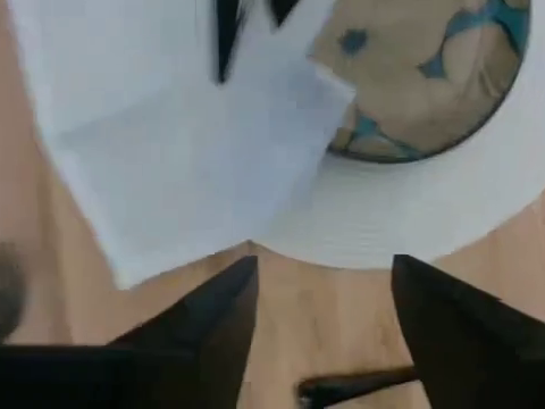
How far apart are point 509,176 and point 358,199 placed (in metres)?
0.124

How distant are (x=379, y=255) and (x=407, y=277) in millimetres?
179

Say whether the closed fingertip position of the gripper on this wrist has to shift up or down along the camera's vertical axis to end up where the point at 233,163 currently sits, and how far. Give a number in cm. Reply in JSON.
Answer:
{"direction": "up", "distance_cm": 4.7}

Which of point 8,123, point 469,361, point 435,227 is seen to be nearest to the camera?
point 469,361

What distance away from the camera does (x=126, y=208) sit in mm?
244

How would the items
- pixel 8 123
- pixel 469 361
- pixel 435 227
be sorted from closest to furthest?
pixel 469 361 < pixel 8 123 < pixel 435 227

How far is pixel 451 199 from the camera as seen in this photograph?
0.270 meters

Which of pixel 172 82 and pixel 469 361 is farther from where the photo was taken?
pixel 172 82

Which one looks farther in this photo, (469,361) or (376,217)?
(376,217)

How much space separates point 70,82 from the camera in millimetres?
238

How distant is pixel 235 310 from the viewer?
7.7 centimetres

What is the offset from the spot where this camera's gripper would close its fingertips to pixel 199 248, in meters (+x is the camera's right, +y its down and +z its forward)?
(-0.064, 0.010, 0.141)

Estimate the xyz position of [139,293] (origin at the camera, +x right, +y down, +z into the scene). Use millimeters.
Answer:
(-88, 59, 246)

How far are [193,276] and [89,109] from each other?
0.416 ft

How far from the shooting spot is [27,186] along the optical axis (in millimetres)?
237

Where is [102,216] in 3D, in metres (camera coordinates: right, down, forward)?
(-0.109, 0.008, 0.243)

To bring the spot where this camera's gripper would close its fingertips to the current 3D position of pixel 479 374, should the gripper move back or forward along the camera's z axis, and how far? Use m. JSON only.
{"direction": "back", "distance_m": 0.045}

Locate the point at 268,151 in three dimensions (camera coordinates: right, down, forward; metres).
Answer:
(-0.002, -0.036, 0.253)

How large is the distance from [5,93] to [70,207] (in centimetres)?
8.0

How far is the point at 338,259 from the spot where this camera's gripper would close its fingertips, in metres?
0.157

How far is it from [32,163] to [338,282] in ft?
0.707

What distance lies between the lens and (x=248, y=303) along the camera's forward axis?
0.089m

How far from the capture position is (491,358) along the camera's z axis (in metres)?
0.061

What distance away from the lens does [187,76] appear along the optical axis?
24.7 cm

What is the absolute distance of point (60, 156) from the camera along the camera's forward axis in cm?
23.9

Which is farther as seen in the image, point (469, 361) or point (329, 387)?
point (329, 387)

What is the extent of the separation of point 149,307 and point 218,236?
0.065 m
